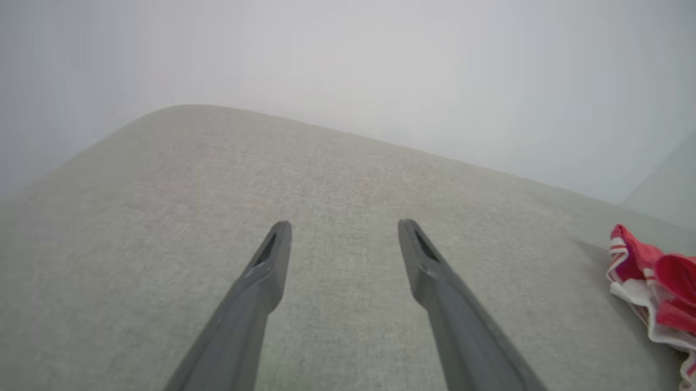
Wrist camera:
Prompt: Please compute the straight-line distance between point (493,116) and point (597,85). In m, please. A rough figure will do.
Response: 0.21

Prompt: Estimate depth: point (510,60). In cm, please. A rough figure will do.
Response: 50

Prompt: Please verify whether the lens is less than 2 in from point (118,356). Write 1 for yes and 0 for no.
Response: 0

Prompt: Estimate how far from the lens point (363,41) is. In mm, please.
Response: 484

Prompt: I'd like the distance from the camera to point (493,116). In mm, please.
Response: 561

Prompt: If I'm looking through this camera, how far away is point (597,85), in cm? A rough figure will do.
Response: 52

